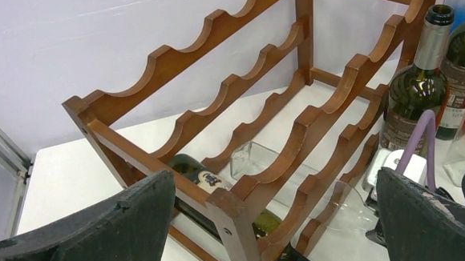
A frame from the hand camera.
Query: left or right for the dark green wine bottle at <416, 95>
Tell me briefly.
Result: The dark green wine bottle at <416, 95>? right.
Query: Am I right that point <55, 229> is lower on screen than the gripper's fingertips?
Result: Yes.
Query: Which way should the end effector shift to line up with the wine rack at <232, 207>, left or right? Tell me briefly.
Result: Left, that's it.
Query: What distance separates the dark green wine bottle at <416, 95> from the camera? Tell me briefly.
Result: Roughly 423 millimeters from the viewpoint.
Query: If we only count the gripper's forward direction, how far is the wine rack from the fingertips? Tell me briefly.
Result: About 38 millimeters, forward only.
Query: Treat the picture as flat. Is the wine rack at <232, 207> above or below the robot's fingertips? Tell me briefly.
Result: The wine rack at <232, 207> appears below the robot's fingertips in the picture.
